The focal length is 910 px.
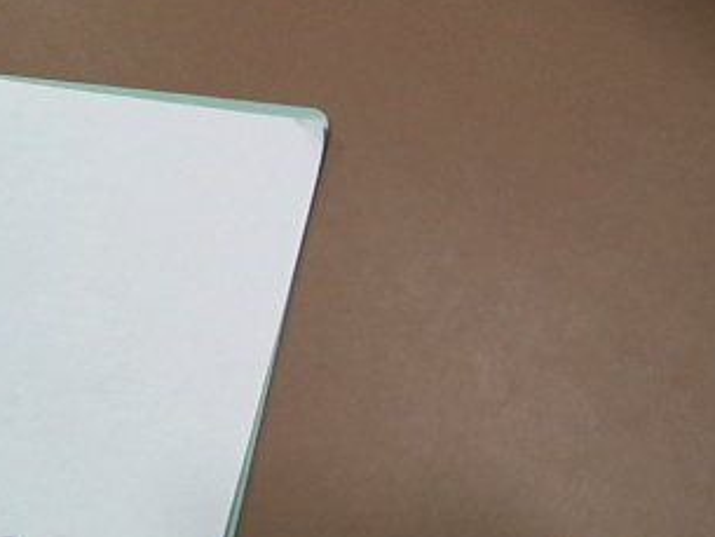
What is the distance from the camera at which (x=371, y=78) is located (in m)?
0.430

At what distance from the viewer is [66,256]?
1.427 feet

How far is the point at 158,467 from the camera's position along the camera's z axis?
0.397m

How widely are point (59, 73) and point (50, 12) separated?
3.9 centimetres

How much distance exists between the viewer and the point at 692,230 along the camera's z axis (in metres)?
0.380

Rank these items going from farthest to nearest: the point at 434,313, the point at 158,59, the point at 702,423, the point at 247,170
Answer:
the point at 158,59, the point at 247,170, the point at 434,313, the point at 702,423

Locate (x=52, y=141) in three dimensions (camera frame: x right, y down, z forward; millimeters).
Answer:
(-154, -64, 455)

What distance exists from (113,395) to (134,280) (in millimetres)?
54

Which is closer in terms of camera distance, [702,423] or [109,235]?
[702,423]

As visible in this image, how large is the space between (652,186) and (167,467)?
0.242 m

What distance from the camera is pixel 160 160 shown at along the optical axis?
43.9 centimetres

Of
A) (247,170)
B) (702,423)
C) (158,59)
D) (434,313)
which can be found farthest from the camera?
(158,59)

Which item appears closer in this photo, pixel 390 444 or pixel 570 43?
pixel 390 444

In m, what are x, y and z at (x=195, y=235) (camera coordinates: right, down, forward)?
(-0.076, -0.016, 0.424)

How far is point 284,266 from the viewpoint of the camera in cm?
41.1

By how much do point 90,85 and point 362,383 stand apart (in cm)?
21.0

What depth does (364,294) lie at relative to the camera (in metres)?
0.402

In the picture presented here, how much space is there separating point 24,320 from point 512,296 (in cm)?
22.8

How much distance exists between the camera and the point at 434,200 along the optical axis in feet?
1.334

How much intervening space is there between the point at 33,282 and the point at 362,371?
0.167m

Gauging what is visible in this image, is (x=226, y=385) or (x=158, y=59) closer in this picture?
(x=226, y=385)

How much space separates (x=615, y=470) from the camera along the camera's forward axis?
36.1 centimetres

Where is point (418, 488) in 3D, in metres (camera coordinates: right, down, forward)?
(0.025, 0.090, 0.375)
